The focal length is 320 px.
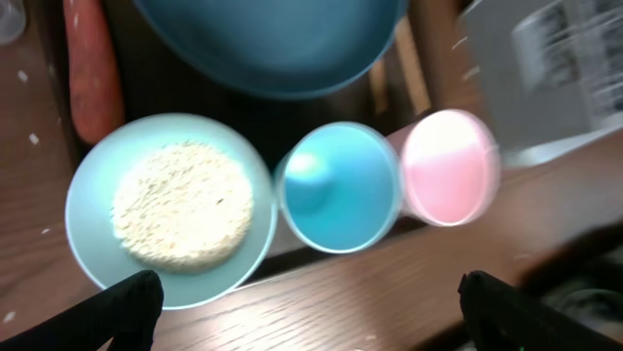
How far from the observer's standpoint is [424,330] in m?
0.305

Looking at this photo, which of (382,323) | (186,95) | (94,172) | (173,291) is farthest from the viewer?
(382,323)

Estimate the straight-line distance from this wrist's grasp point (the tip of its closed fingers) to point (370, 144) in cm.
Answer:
12.2

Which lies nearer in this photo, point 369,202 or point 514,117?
point 369,202

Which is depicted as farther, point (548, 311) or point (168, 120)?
point (168, 120)

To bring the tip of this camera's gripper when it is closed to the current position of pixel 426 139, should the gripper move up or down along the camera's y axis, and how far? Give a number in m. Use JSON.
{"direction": "up", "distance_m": 0.057}

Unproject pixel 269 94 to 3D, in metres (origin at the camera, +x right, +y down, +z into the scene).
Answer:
(-0.030, -0.054, 0.209)

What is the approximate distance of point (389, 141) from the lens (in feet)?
0.754

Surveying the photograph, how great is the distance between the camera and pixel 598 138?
0.393m

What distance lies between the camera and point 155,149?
0.648 feet

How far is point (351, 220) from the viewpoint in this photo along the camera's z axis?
0.216 meters

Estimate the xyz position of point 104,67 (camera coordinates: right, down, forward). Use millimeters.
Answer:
(-133, -69, 199)

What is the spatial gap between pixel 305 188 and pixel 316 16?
148 mm

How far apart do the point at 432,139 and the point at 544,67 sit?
0.153m

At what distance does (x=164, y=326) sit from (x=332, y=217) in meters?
0.147

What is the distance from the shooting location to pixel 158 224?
21.9 cm

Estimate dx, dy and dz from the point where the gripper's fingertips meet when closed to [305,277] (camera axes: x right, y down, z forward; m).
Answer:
(-0.006, 0.052, 0.171)

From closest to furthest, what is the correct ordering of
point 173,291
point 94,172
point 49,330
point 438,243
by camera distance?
1. point 49,330
2. point 94,172
3. point 173,291
4. point 438,243

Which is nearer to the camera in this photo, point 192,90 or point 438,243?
point 192,90

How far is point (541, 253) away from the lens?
0.358 m

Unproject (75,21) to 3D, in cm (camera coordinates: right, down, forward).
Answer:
(-14.9, -9.6, 19.6)

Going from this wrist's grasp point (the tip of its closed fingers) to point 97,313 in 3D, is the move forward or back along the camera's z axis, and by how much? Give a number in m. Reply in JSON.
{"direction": "back", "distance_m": 0.027}

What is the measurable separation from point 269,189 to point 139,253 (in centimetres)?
10.2

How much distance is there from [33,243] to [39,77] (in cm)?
11.0

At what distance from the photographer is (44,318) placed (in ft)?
0.681

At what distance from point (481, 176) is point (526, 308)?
0.169 m

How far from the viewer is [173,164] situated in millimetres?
210
